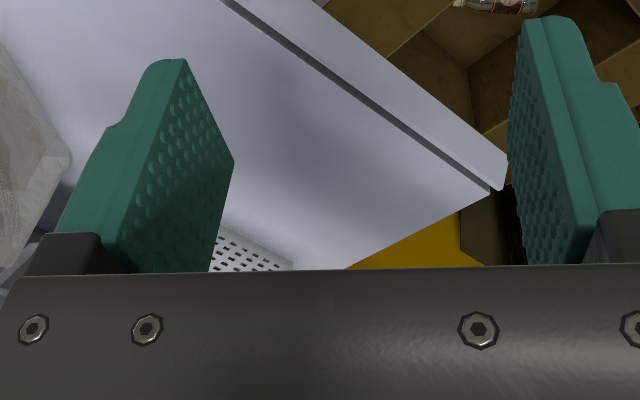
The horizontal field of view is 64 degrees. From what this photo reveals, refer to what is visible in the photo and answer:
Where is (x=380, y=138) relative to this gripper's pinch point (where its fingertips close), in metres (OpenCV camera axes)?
(0.040, -0.025, 0.289)

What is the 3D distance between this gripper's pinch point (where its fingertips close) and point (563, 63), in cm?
5.0

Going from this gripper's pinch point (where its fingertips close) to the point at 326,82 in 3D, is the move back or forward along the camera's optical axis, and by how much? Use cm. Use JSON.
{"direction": "forward", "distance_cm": 24.7}

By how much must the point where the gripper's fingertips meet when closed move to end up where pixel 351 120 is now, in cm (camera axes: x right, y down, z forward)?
(1.6, -3.8, 27.5)

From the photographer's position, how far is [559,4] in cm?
110.5

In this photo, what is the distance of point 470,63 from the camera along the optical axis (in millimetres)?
1254

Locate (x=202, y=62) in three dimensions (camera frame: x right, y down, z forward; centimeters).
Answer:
(-8.4, -9.9, 36.9)

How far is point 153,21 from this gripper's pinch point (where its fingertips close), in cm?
26.5

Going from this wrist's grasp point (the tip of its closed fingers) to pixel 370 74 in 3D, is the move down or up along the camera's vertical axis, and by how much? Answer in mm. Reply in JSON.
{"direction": "up", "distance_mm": 68}

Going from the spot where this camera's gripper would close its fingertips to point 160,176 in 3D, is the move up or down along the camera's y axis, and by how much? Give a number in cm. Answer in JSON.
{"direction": "down", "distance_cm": 2.0}

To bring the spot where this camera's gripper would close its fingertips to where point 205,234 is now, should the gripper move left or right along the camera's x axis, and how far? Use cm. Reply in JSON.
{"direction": "left", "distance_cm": 3.7}

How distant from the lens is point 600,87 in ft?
0.296

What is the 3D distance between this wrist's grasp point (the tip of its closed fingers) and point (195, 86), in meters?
0.039

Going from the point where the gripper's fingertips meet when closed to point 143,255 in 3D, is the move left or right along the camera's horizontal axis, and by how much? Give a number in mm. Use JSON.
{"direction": "left", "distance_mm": 43}

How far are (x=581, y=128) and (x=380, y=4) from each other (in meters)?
0.863

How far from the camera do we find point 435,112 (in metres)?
0.417

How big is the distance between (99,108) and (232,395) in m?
0.401

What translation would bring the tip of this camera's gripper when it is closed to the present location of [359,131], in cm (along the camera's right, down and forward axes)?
(2.3, -3.1, 28.4)

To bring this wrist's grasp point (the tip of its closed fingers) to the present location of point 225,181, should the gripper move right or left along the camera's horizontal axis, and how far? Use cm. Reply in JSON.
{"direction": "left", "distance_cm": 3.4}
